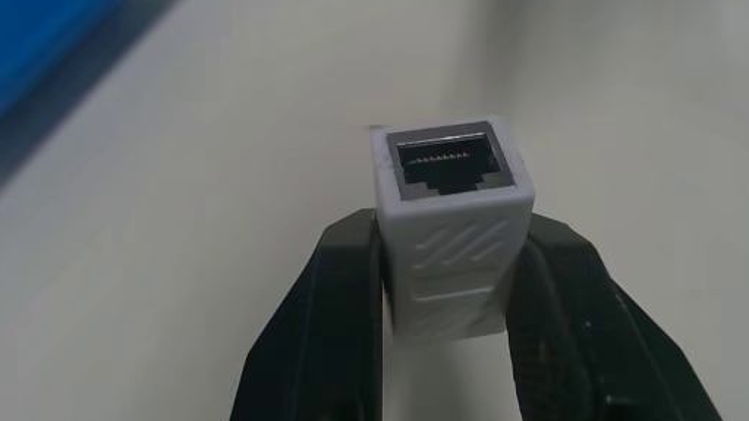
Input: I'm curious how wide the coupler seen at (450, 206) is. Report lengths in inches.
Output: 0.8in
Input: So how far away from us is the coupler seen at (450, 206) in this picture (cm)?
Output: 7.6cm
